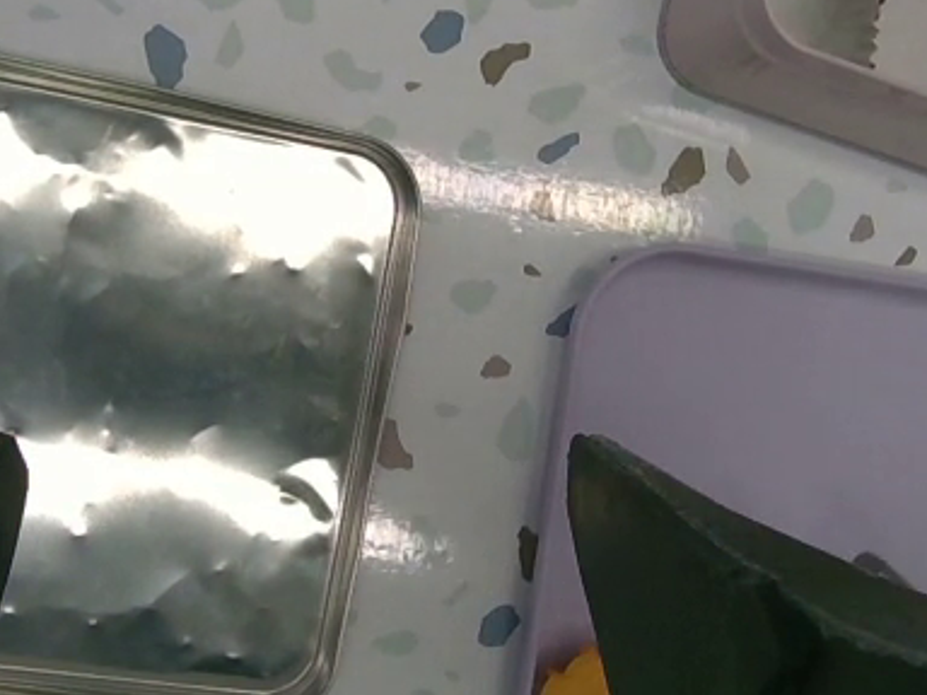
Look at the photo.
| sideways alignment to the lavender tray at (894, 416) | Right by 8.1in. |
| approach-axis distance from the fingertips to the lavender tray at (894, 416) | 4.3in. |
